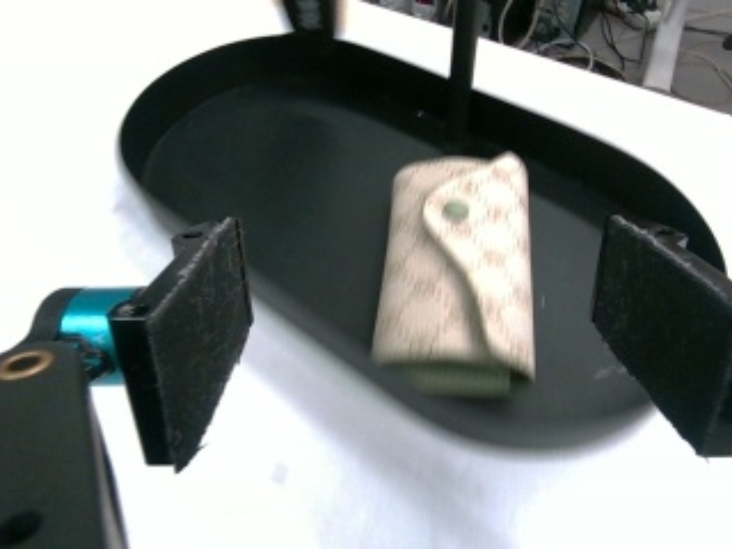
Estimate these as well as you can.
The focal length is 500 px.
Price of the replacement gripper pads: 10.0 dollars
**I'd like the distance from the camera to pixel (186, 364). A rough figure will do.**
8 centimetres

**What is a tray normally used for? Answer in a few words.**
Holding or carrying items

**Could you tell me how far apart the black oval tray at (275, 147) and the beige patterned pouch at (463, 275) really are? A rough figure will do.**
15 centimetres

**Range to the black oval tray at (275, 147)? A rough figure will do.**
29 centimetres

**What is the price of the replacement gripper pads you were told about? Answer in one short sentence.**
The replacement gripper pads cost 10.0 dollars.

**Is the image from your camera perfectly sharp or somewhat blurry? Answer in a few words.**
Somewhat blurry

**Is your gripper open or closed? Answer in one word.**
Open

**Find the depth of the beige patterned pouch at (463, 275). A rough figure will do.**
19 centimetres

